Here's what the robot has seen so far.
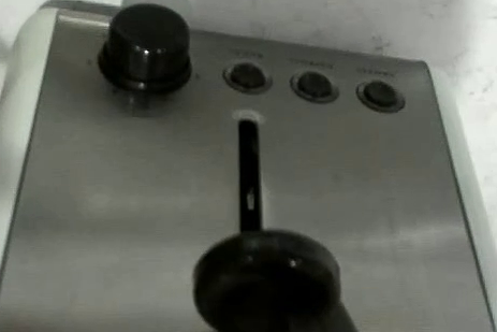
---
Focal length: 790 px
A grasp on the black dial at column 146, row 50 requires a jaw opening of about 2.7cm.
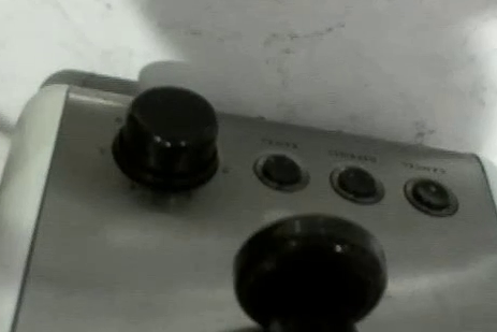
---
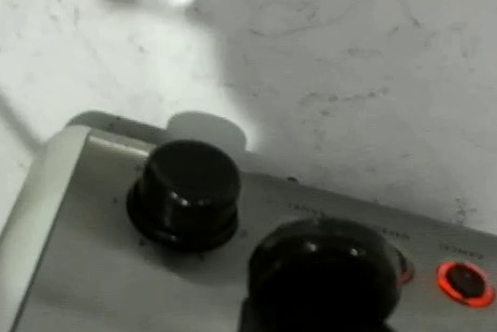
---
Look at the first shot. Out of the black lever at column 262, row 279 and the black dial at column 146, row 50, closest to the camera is the black lever.
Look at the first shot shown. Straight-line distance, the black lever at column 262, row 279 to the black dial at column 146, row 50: 10.1cm.
